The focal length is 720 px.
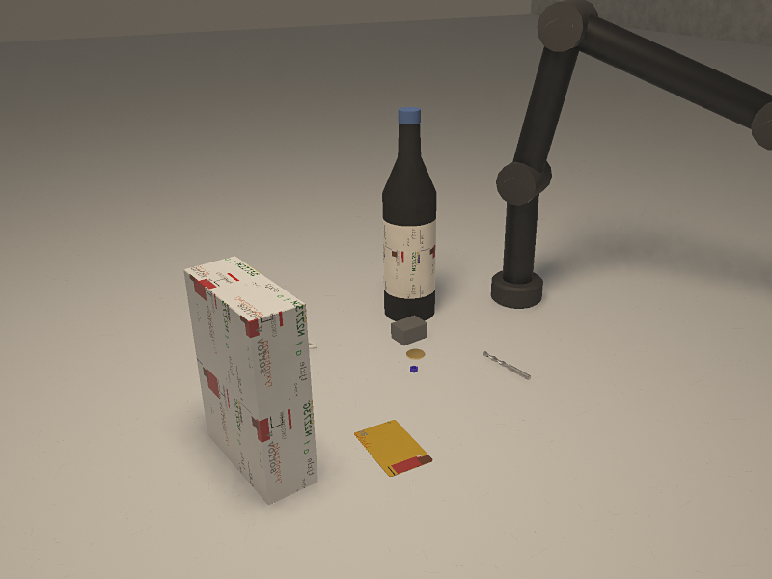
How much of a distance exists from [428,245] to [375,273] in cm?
22.0

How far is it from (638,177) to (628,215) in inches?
11.21

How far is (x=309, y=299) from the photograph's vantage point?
1129mm

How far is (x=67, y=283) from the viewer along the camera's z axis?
1.199m

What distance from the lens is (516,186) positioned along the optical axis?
101.5 centimetres

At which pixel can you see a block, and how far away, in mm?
[409,330], 989 mm

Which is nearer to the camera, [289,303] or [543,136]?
[289,303]

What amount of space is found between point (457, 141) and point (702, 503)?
146.9 centimetres

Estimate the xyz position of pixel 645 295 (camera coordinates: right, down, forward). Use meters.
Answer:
(0.403, 0.010, 1.124)

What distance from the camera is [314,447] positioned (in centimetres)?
72.2

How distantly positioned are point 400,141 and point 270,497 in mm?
496

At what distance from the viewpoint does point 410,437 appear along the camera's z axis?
0.806 metres

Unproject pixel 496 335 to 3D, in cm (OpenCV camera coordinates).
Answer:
(15.5, 6.4, 101.7)

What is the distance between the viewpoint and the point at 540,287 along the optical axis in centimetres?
108.8

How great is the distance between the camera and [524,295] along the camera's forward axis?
1076 millimetres

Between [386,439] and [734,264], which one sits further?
[734,264]

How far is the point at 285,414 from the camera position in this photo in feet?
2.247

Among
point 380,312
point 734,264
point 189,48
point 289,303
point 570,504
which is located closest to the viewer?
point 289,303
